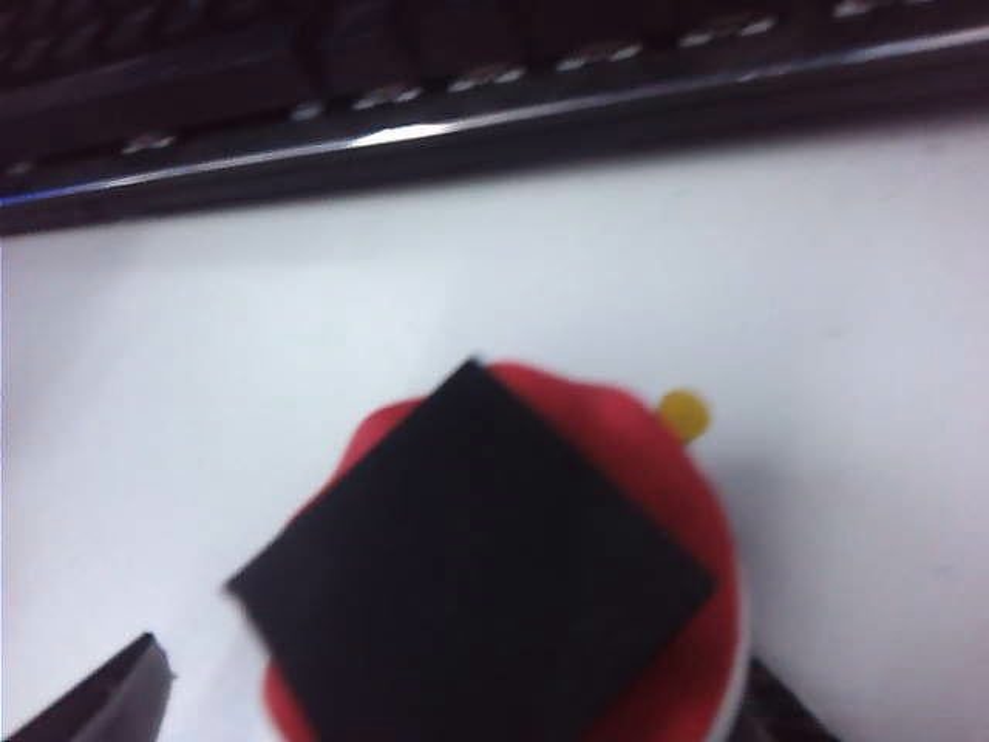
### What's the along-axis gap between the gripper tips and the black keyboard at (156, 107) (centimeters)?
The remaining forward travel before the fingers are even with the black keyboard at (156, 107) is 11.7 cm.

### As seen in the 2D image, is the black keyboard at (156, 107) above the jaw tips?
Yes.

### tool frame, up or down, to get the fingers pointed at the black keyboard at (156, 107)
To aim directly at the black keyboard at (156, 107), the end effector must shift, in its own frame, up.

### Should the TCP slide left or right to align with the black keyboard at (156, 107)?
To line up with the black keyboard at (156, 107), the gripper must shift left.

